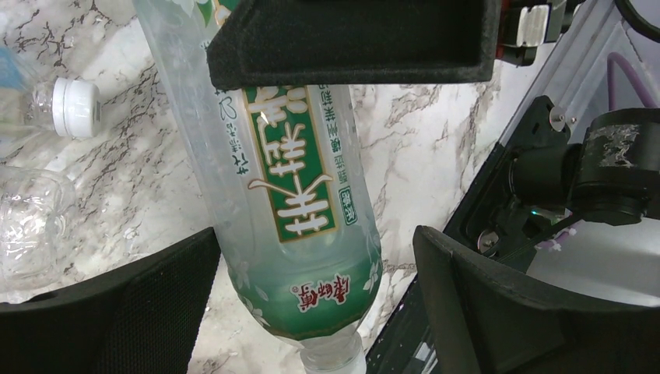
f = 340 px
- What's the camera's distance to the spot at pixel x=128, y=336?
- Maybe 8.2 cm.
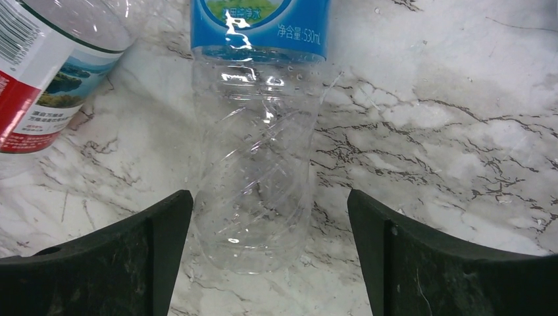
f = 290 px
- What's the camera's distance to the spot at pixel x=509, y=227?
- Maybe 16.2 cm.
